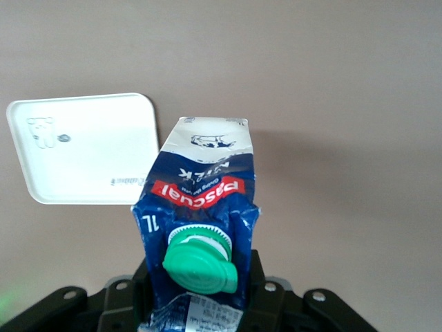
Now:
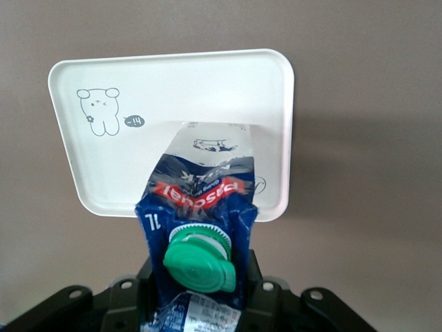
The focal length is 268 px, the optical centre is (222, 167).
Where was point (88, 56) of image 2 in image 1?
[33, 97]
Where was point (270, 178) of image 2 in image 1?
hidden
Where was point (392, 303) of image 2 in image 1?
hidden
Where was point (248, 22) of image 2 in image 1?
[125, 78]
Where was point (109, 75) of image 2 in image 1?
[46, 109]
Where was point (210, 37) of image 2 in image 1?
[104, 86]
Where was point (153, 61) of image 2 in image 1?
[72, 100]
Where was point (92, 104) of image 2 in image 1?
[37, 128]
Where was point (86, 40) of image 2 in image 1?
[32, 88]
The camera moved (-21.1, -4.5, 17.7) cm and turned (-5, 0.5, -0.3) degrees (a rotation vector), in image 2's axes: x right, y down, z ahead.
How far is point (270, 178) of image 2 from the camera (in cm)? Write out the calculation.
Match in image 1: hidden, so can't triangulate
Estimated depth ≈ 35.6 cm
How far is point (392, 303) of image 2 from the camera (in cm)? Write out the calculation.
Match in image 1: hidden, so can't triangulate
Estimated depth ≈ 40.5 cm
